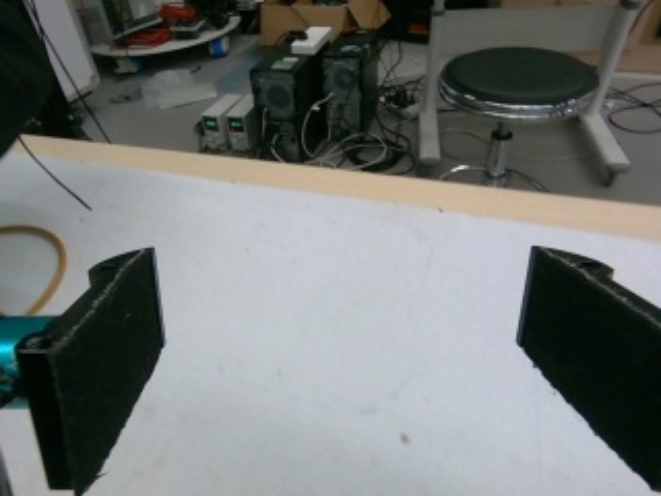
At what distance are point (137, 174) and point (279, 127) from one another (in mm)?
1209

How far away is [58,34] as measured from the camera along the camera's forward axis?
193.0cm

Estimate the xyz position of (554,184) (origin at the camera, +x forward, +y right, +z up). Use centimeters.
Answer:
(157.7, 75.2, 21.3)

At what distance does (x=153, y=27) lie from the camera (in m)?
2.58

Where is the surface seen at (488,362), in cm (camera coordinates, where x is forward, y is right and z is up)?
(27.9, 9.5, -6.9)

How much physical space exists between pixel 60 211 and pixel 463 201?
0.38 m

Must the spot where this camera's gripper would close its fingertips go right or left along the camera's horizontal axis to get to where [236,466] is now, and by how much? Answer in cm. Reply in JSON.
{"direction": "left", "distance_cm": 4.9}

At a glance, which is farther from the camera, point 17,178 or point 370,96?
point 370,96

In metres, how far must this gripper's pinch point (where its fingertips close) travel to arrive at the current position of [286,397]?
0.17

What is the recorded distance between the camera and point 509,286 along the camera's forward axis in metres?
0.33

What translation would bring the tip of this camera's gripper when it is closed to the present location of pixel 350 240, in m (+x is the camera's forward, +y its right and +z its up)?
(0.257, 0.016, 0.012)

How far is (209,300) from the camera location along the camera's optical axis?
32.5 centimetres

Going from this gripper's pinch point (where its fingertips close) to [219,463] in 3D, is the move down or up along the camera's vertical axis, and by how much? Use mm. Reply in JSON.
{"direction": "down", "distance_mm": 109}

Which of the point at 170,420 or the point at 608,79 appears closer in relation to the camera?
the point at 170,420

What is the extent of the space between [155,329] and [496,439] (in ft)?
0.70

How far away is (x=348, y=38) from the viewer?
174.5 centimetres

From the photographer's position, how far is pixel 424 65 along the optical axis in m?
2.30

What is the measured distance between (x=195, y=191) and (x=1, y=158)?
0.19 m

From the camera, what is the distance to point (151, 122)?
6.812 ft

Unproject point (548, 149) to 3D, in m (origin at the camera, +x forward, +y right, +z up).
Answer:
(1.747, 0.811, 0.368)

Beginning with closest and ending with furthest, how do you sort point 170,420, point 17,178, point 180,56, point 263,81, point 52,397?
1. point 52,397
2. point 170,420
3. point 17,178
4. point 263,81
5. point 180,56

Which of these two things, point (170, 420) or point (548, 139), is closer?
point (170, 420)

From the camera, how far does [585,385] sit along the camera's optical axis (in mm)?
87

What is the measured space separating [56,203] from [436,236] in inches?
14.48

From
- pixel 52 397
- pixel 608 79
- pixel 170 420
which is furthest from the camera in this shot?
pixel 608 79

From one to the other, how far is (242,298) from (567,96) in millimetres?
878

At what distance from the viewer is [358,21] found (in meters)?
2.38
